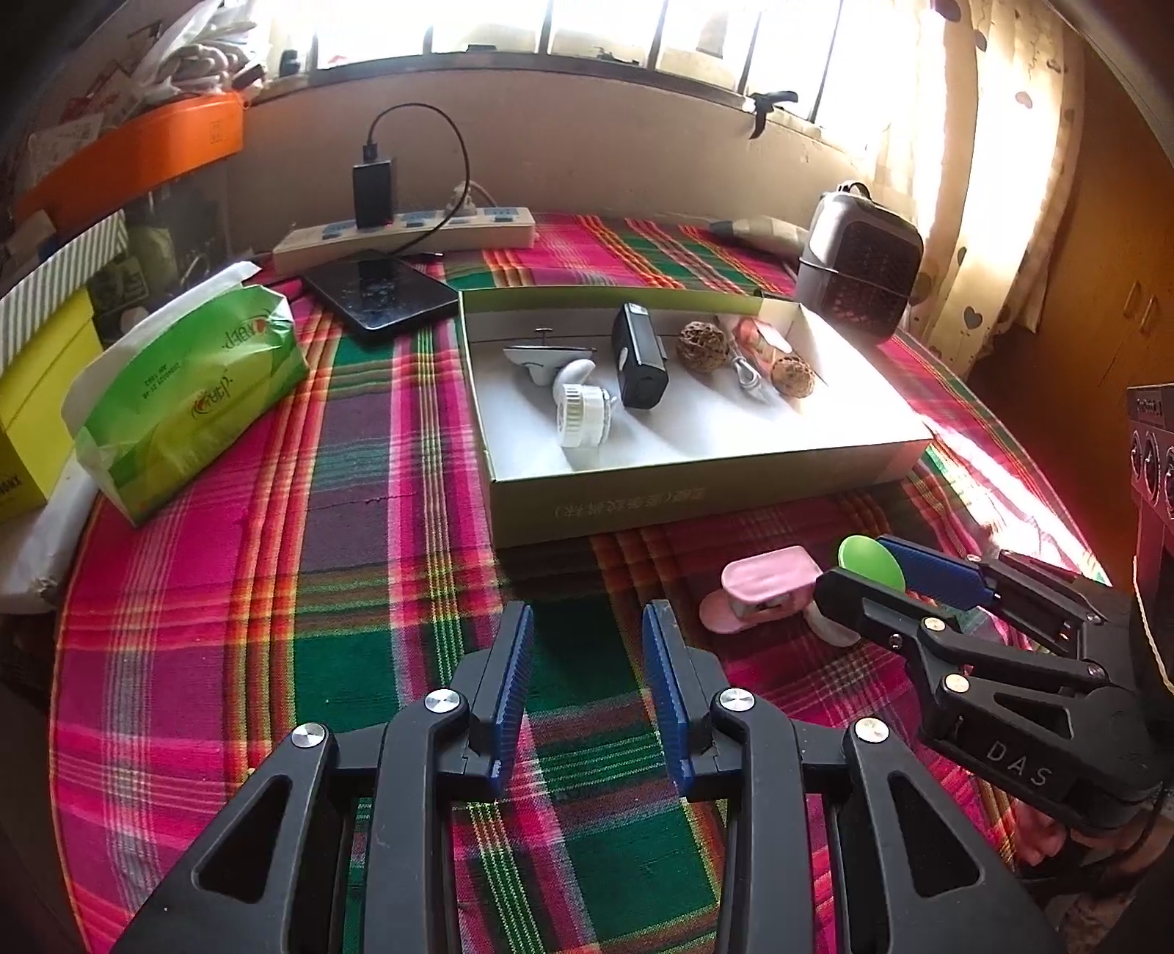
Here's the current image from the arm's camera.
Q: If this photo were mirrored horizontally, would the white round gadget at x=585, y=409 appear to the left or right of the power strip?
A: Left.
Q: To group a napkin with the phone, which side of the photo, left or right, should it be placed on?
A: Left.
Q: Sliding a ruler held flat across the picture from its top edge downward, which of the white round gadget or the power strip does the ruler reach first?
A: The power strip.
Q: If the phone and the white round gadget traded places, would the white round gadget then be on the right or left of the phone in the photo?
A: Left.
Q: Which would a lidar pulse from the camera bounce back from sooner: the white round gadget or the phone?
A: The white round gadget.
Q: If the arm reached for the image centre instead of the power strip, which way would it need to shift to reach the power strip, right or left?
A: Left.
